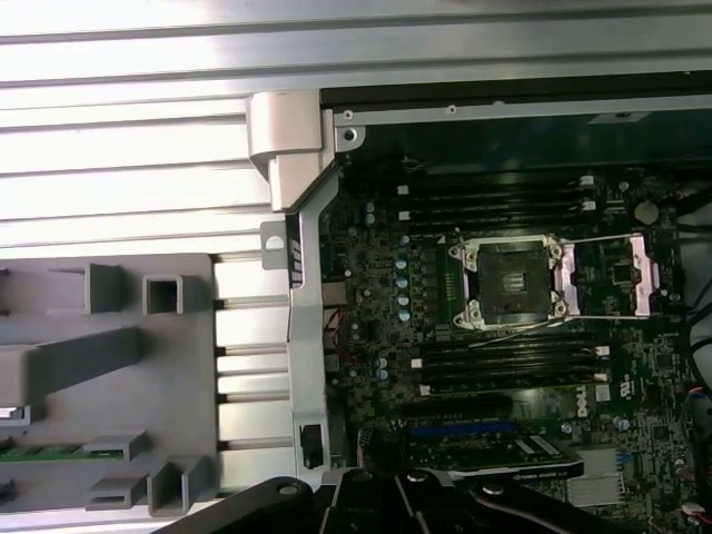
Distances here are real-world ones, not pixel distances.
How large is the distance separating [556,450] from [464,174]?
0.711 feet

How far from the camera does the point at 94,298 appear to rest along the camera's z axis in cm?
33.4

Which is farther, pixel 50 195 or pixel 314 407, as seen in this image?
pixel 50 195

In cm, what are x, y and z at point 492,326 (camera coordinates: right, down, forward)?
(11.1, 4.3, 35.7)

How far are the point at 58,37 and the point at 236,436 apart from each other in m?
0.378

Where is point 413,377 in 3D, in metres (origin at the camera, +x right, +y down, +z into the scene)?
(0.047, 0.084, 0.354)

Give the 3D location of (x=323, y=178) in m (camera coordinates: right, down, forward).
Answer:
(-0.016, -0.047, 0.218)

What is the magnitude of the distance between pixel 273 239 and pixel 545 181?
247 millimetres

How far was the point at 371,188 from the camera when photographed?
358 millimetres

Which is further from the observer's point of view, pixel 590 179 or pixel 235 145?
pixel 235 145

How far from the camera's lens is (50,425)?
36.5cm

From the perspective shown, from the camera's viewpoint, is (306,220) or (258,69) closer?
(306,220)

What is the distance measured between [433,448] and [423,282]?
4.97 inches

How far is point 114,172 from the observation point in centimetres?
37.7

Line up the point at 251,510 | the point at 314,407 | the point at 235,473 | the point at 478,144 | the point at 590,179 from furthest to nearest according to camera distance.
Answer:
the point at 235,473
the point at 590,179
the point at 478,144
the point at 314,407
the point at 251,510

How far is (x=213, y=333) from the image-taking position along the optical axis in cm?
37.2

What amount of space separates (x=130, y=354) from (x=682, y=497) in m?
0.465

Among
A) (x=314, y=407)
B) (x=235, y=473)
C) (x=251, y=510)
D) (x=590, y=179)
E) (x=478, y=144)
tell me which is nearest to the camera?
(x=251, y=510)

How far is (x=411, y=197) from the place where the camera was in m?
0.354

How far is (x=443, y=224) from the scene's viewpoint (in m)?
0.358

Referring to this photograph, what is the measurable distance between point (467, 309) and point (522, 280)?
5.0cm

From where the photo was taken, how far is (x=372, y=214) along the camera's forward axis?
35.7 centimetres

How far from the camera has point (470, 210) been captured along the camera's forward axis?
0.358 meters
